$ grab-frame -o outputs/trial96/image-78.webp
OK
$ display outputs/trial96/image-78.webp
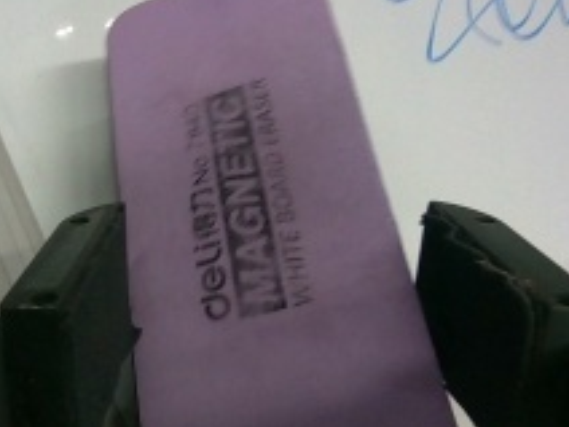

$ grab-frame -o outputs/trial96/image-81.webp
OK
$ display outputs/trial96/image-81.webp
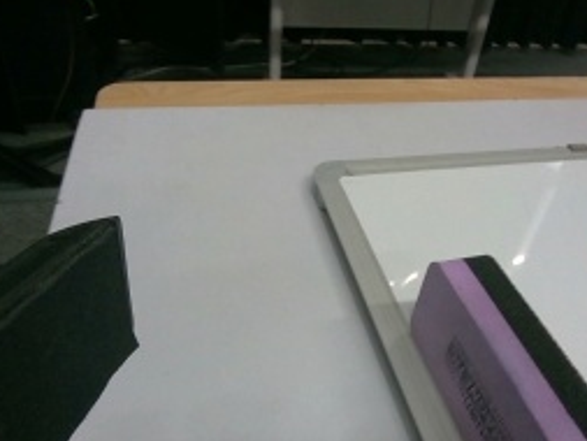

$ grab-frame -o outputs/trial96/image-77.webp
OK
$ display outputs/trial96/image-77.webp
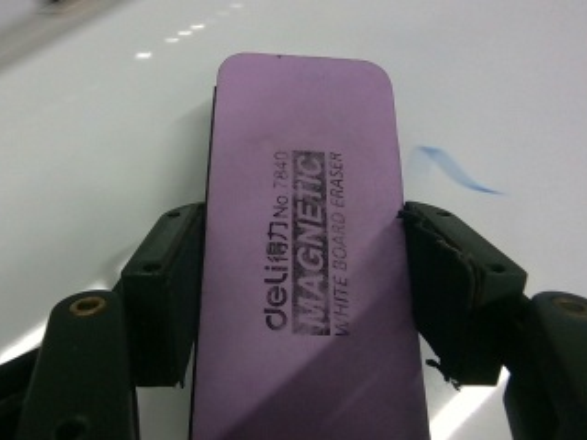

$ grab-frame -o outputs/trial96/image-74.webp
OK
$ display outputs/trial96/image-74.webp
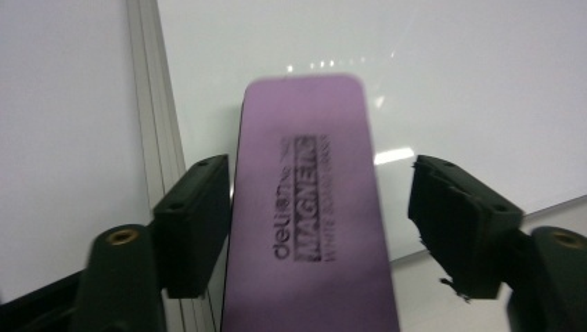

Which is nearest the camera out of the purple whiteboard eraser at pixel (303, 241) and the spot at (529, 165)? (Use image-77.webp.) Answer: The purple whiteboard eraser at pixel (303, 241) is nearer the lens.
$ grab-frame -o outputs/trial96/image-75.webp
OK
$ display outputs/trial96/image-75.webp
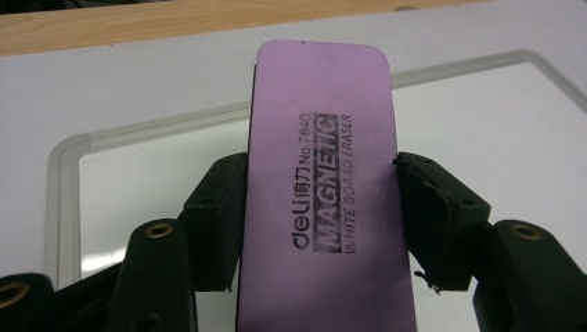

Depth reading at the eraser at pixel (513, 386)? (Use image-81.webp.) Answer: The eraser at pixel (513, 386) sits about 167 millimeters away.
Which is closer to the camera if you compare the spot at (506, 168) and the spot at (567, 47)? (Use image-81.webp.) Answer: The spot at (506, 168) is nearer.
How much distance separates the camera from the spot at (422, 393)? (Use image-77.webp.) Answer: Its depth is about 81 millimeters.
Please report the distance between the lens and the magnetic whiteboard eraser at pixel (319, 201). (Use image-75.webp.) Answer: 86 millimeters or so.
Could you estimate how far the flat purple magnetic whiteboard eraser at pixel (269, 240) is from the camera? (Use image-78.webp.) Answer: Around 90 millimeters.
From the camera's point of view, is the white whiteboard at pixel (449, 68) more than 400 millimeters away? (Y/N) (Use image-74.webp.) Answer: N
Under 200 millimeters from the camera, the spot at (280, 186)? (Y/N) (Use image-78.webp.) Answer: Y
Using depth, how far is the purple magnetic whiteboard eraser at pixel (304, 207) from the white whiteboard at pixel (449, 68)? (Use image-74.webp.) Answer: Close to 150 millimeters.
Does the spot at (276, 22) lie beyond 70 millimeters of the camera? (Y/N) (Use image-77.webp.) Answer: Y
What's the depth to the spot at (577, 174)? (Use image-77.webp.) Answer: Its depth is about 147 millimeters.
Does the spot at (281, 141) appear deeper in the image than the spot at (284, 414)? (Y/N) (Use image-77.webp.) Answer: Y
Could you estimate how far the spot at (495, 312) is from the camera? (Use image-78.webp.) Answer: The camera is 78 millimeters from the spot at (495, 312).
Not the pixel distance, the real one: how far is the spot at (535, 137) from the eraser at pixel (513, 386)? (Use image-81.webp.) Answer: Looks like 312 millimeters.
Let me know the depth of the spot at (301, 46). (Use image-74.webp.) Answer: The depth is 193 millimeters.
